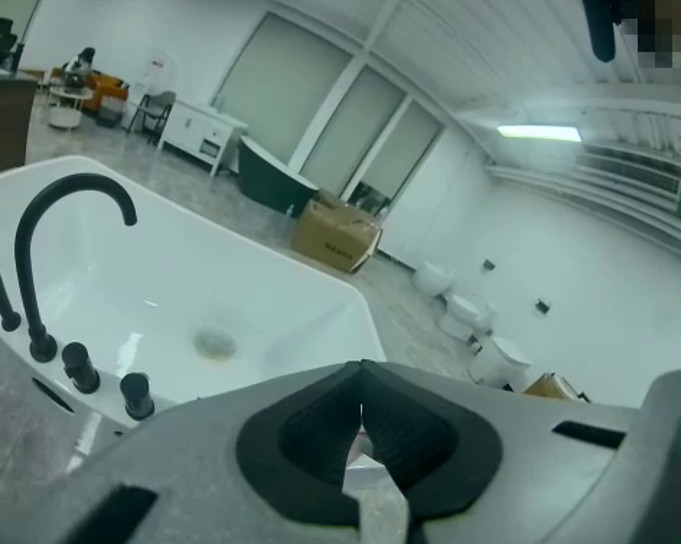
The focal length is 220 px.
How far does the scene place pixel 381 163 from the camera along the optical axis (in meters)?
3.299

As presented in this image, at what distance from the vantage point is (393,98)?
282.5 centimetres

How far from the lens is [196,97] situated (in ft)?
7.836

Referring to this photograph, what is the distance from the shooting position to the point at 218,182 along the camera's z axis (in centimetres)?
258.5

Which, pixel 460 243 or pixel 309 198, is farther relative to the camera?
pixel 460 243

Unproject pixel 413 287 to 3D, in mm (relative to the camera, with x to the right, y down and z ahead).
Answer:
(1211, 276, 3514)

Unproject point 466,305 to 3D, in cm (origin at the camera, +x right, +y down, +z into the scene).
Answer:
(166.2, 46.3, 262.3)

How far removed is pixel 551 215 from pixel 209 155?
4.896m

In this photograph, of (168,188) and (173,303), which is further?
(168,188)

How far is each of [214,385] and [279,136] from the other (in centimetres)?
339.6

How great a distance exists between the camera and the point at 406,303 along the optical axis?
2.771 metres

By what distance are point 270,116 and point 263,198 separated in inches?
54.56

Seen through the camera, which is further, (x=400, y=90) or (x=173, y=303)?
(x=400, y=90)

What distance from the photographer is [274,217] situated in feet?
8.847

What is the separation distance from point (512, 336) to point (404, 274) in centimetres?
201.7

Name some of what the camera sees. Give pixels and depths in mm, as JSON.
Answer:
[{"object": "cardboard box", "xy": [335, 235], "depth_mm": 2209}]

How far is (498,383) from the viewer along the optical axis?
1.984m

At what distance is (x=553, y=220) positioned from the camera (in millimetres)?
2254
